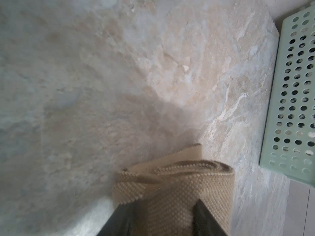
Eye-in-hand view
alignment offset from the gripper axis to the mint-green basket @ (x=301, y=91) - right 25.6 cm, up 2.5 cm
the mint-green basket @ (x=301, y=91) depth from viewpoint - 24.4 cm
